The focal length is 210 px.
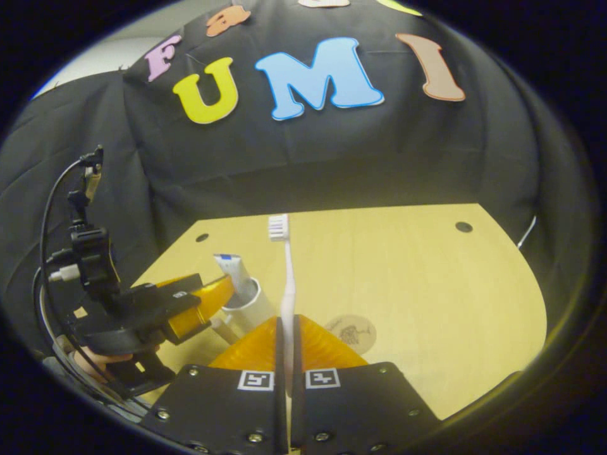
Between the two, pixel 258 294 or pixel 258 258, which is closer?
pixel 258 294

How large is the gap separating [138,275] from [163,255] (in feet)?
1.064

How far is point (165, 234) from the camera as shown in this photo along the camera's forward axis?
0.905 metres

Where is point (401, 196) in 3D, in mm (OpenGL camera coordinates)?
(321, 117, -606)

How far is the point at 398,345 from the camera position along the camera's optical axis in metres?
0.243

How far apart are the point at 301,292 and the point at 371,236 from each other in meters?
0.260

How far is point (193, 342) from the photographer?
296 mm

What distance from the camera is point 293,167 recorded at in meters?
0.671

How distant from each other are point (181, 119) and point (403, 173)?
2.912 ft

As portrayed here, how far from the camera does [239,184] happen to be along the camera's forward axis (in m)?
0.765

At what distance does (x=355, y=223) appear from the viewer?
609mm

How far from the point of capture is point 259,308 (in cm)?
28.0

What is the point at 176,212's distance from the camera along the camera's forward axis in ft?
3.047

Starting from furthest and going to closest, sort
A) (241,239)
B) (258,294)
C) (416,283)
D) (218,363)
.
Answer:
(241,239)
(416,283)
(258,294)
(218,363)

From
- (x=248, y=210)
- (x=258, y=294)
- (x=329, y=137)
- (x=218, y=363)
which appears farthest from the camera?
(x=248, y=210)

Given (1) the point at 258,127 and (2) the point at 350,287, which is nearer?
(2) the point at 350,287

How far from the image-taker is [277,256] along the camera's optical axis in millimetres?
525

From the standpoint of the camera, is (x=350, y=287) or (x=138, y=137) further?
(x=138, y=137)

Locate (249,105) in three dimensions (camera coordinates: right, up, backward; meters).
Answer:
(-0.176, 0.485, -0.568)

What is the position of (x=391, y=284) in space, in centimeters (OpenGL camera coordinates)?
(17.8, -12.7, -36.5)

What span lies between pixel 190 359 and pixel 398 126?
2.648 feet

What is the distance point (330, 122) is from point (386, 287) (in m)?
0.529

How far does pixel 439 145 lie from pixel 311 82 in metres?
0.435
